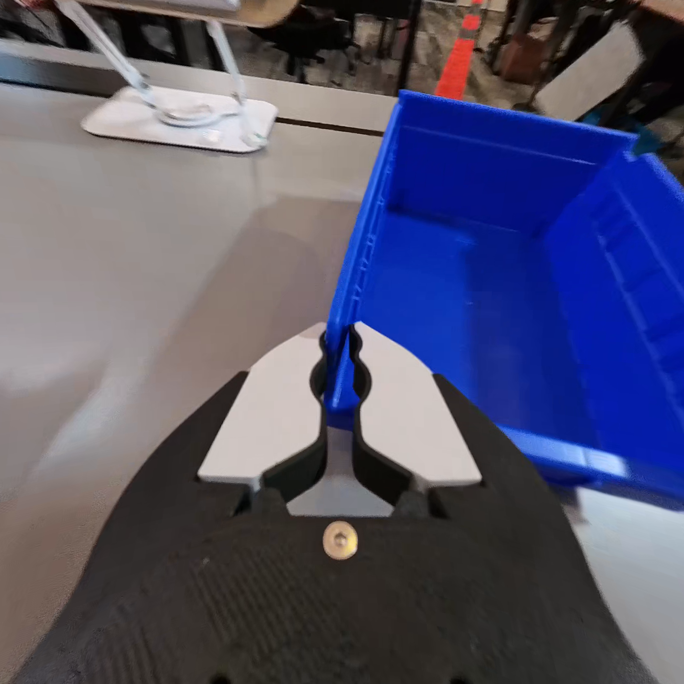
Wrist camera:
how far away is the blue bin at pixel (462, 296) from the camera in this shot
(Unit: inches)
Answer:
10.6 in
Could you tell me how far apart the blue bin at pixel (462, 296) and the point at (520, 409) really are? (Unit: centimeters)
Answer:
11.0 cm
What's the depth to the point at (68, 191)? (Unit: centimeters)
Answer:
29.8 cm
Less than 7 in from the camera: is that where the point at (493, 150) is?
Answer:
No
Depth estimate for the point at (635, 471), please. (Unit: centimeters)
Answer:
13.6 cm
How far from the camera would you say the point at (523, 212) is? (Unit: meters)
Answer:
0.314 m
